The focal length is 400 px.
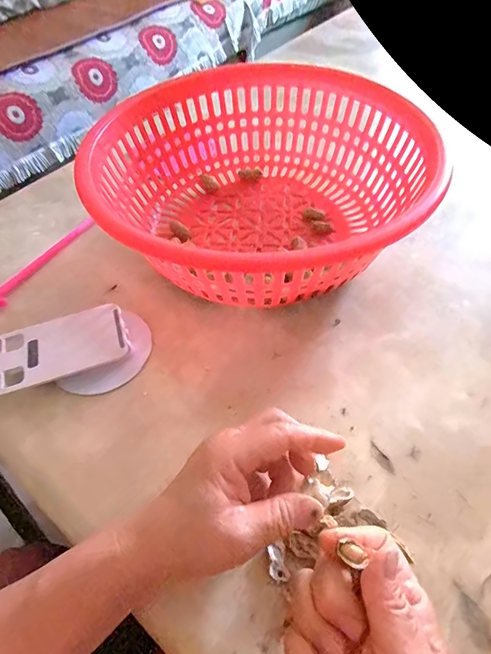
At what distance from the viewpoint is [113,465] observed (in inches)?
12.24

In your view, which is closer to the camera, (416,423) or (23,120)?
(416,423)

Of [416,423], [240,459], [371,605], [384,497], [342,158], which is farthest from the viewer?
[342,158]

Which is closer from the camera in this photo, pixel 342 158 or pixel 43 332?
pixel 43 332

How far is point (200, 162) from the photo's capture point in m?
0.52

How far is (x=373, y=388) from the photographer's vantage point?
34.5 cm

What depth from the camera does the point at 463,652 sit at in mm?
237

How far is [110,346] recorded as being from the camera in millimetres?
353

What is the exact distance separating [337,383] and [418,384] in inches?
2.71

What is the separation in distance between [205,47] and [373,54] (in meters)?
0.68

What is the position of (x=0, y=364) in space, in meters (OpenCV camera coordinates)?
(-0.214, 0.033, 0.347)

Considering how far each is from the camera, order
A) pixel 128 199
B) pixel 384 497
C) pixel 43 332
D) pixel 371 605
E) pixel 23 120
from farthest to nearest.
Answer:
1. pixel 23 120
2. pixel 128 199
3. pixel 43 332
4. pixel 384 497
5. pixel 371 605

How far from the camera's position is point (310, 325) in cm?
38.7

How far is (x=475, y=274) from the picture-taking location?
419 mm

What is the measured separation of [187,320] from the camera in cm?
40.3

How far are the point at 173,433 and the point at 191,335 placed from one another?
102mm

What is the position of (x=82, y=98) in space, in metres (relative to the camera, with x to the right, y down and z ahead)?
(-0.448, -0.628, 1.089)

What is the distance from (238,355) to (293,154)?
0.30m

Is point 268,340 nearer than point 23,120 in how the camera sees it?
Yes

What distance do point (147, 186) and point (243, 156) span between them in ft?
0.47

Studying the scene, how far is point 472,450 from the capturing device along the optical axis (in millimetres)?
308

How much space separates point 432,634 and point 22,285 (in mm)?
456

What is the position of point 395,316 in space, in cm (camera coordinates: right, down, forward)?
(14.8, -1.1, 39.0)
